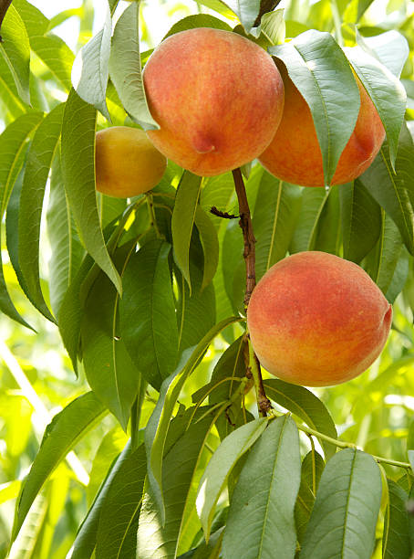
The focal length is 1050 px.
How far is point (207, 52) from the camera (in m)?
0.513
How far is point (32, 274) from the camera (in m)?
0.621
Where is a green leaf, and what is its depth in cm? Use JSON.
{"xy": [35, 203], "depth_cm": 62.5}
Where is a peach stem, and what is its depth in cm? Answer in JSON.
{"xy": [249, 287], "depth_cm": 58.8}
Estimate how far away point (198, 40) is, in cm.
52.1
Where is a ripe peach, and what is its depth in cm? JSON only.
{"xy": [212, 99], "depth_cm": 50.5}
